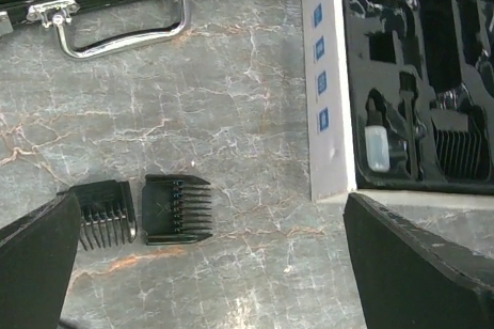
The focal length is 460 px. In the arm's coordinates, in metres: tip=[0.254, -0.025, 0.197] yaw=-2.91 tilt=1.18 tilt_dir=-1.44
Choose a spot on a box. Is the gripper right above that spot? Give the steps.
Box: pixel (323, 162)
Going straight down, the gripper lands at: (150, 247)
Gap right in the image ≈ 0.125 m
Gap up in the image ≈ 0.063 m
Image right, in the arm's axes = (cos(yaw), sin(yaw)) = (cos(-2.91), sin(-2.91)) = (-0.973, -0.230)
Image up, in the arm's axes = (-sin(yaw), cos(yaw)) = (0.230, -0.973)
Move = gap right * image right + gap up * image up = 0.125 * (-0.973, -0.230) + 0.063 * (0.230, -0.973) = (-0.107, -0.090) m
Goal = tip + move = (0.254, -0.025) + (-0.107, -0.090) = (0.147, -0.115) m
Length of the move = sqrt((-0.107)^2 + (-0.090)^2) = 0.140 m
Lined up (within 0.02 m)? 0.140 >= 0.02, so no
